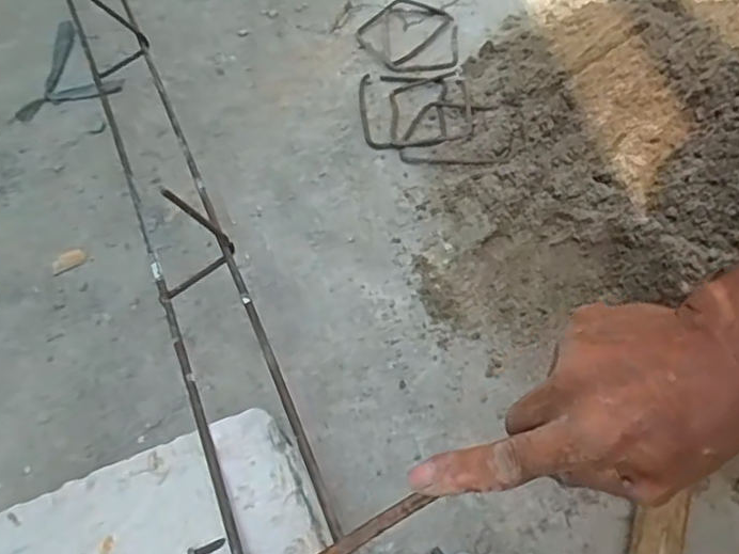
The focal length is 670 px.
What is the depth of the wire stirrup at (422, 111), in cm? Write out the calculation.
Opposite edges: (359, 111), (472, 112)
True size ≈ 10.7 cm
Size in pixels = sqrt((472 - 359)^2 + (112 - 111)^2) = 113 px
Distance from the camera = focal length * true size / size in pixels = 670 * 10.7 / 113 = 63.4 cm
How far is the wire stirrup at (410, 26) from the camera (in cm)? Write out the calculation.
Opposite edges: (355, 36), (457, 36)
True size ≈ 10.7 cm
Size in pixels = 457 - 355 = 102 px
Distance from the camera = focal length * true size / size in pixels = 670 * 10.7 / 102 = 70.3 cm
